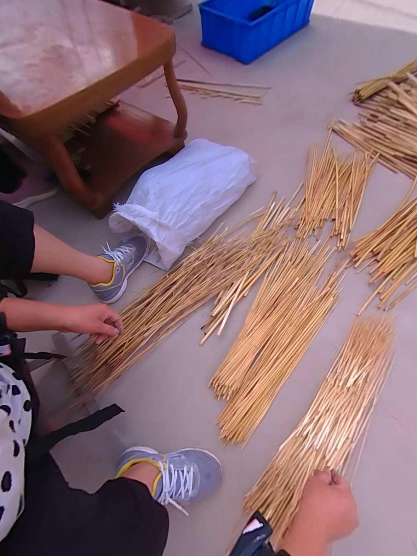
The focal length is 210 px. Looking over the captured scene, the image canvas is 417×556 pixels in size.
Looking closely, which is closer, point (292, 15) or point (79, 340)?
point (79, 340)

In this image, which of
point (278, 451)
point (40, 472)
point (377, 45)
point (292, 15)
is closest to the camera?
point (40, 472)

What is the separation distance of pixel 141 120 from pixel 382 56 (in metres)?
1.21

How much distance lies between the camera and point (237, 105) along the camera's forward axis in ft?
3.41

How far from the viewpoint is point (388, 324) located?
0.62 meters

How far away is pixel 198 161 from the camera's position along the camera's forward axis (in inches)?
28.49

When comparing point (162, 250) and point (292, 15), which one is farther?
point (292, 15)

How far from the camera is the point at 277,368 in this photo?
0.59 metres

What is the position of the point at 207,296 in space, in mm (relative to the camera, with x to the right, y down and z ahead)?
(-3, 60, 677)

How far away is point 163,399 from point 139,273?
0.41m

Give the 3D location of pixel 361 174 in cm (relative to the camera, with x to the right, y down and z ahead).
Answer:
(61.6, -41.6, 85.2)

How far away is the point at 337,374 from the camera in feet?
1.87

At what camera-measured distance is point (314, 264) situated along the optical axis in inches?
27.93

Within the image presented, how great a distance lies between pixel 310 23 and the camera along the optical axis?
3.953 feet

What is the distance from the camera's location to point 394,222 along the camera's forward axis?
29.58 inches

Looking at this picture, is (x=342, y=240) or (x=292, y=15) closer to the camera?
(x=342, y=240)

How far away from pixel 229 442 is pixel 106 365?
390 mm

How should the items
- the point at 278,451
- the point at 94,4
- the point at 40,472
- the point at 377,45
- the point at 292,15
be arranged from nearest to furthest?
the point at 40,472 → the point at 278,451 → the point at 94,4 → the point at 377,45 → the point at 292,15

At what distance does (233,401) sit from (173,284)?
37.3 centimetres

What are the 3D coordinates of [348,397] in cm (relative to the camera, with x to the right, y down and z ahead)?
(35.7, 30.5, 54.2)

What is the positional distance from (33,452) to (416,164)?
1395mm

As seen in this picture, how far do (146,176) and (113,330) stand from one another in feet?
1.61

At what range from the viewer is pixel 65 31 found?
26.93 inches
